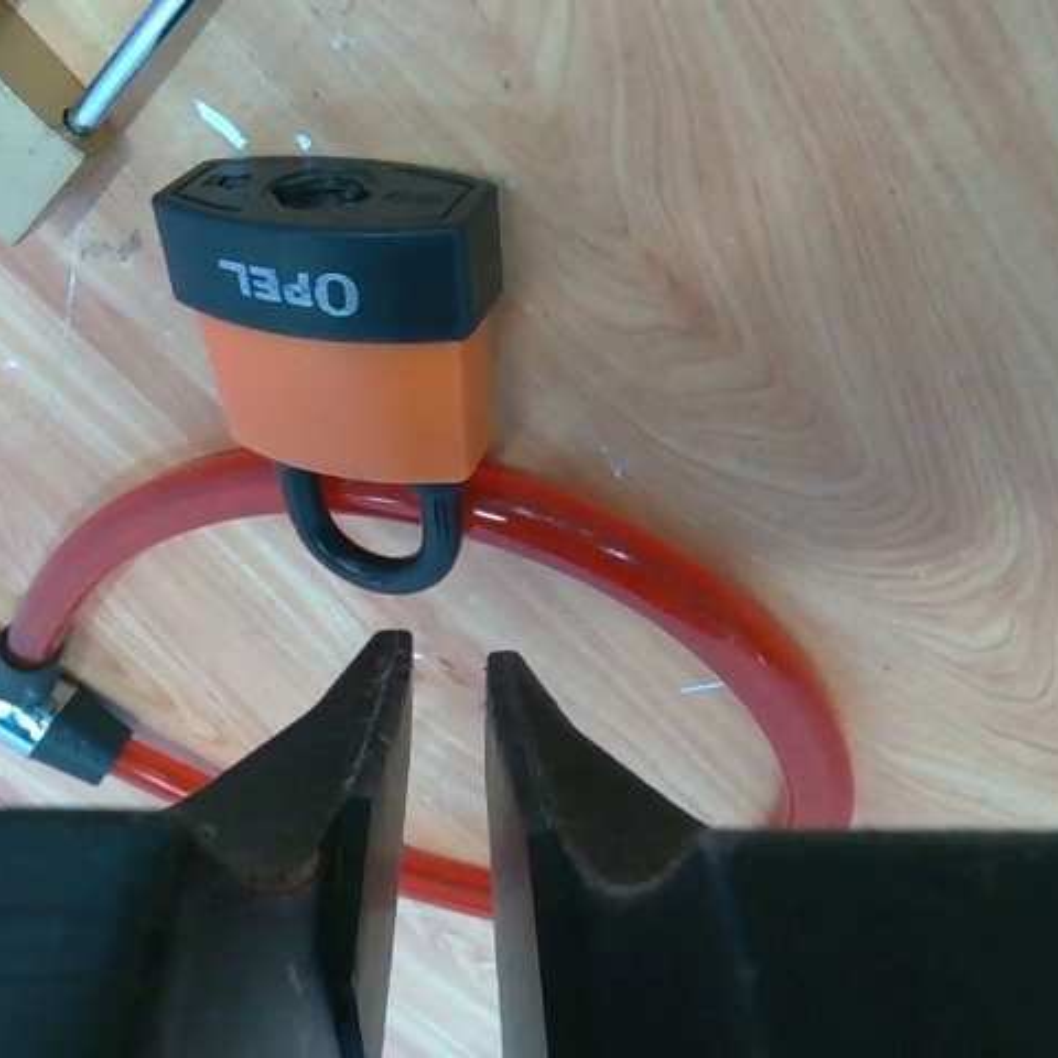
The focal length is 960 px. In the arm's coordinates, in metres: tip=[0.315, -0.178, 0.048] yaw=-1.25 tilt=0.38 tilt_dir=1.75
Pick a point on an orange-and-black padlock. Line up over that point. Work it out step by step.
Orange-and-black padlock: pixel (333, 252)
Spot straight below the gripper: (500, 553)
Offset right in the picture ≈ -0.019 m
Offset up in the picture ≈ 0.059 m
Picture right, in the arm's axes = (cos(yaw), sin(yaw)) = (cos(-1.25), sin(-1.25)) = (0.315, -0.949)
Picture up, in the arm's axes = (-sin(yaw), cos(yaw)) = (0.949, 0.315)
Move = offset right * picture right + offset up * picture up = -0.019 * (0.315, -0.949) + 0.059 * (0.949, 0.315) = (0.050, 0.037) m
Target = tip + move = (0.315, -0.178) + (0.050, 0.037) = (0.365, -0.141) m
Length of the move = sqrt(0.050^2 + 0.037^2) = 0.062 m
Lined up already (within 0.02 m)? 0.062 >= 0.02, so no
